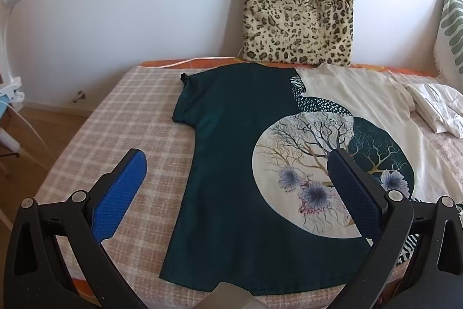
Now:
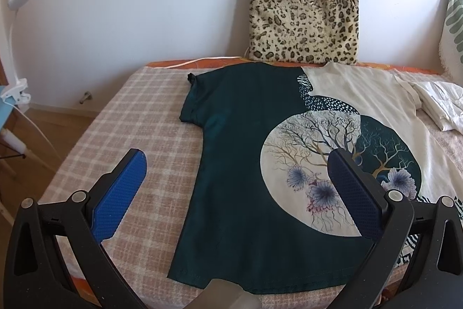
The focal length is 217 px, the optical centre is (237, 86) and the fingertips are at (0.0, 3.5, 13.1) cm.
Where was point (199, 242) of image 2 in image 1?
[191, 242]
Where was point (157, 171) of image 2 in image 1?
[149, 171]
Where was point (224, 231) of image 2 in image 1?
[215, 231]
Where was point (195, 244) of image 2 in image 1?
[187, 245]
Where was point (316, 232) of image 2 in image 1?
[308, 233]
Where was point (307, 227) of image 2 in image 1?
[299, 229]
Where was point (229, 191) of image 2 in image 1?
[221, 191]
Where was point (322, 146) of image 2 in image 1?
[315, 147]
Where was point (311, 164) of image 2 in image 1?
[303, 165]
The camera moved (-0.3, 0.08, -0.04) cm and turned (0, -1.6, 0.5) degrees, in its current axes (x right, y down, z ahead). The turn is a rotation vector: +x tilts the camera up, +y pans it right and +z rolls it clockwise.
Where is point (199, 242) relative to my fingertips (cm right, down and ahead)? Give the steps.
Same point in image 1: (191, 242)
Lens distortion: too large to triangulate
Estimated depth ≈ 20.0 cm
Right of the camera ≈ -4.3 cm
Down from the camera ≈ 17.9 cm
From the fingertips = (right, down, depth) − fingertips = (-4.3, 17.9, 20.0) − (0.0, 3.5, 13.1) = (-4.3, 14.4, 6.9) cm
Would closing now pinch that exact spot? no
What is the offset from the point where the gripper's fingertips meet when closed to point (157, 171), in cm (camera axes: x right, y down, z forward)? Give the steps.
Same point in image 1: (149, 171)
Lens distortion: too large to triangulate
Estimated depth ≈ 29.6 cm
Right of the camera ≈ -12.2 cm
Down from the camera ≈ 13.0 cm
From the fingertips = (right, down, depth) − fingertips = (-12.2, 13.0, 29.6) − (0.0, 3.5, 13.1) = (-12.2, 9.5, 16.5) cm
Would closing now pinch that exact spot? no
